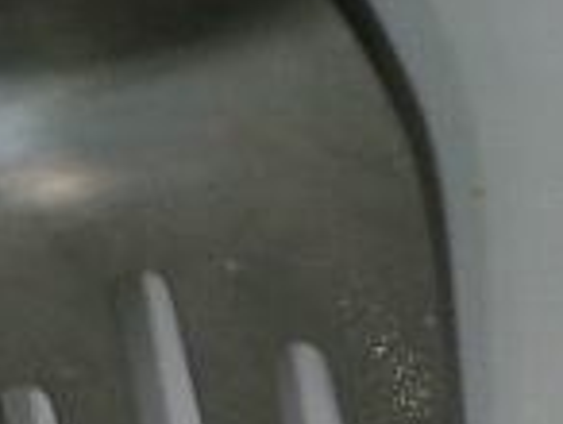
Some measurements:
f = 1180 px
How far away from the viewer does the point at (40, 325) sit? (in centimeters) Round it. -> 9cm.
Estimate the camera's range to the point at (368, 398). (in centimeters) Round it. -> 9cm.
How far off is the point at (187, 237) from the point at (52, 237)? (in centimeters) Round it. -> 1cm.
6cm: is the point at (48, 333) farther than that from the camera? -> Yes.
